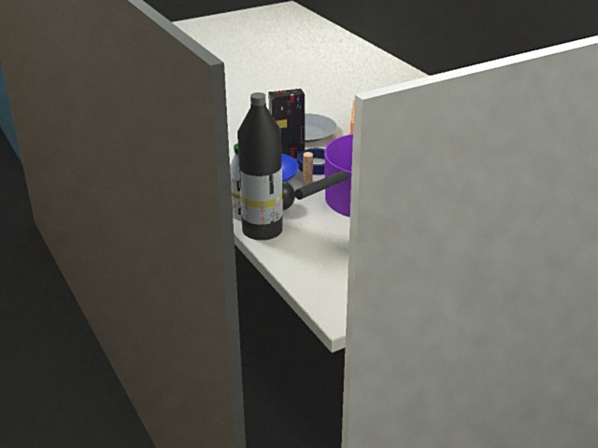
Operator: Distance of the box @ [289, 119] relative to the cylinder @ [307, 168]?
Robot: 0.15 m
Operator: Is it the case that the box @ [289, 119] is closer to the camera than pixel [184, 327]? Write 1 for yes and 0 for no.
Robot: 0
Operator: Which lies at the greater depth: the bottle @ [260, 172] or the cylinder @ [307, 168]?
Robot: the cylinder
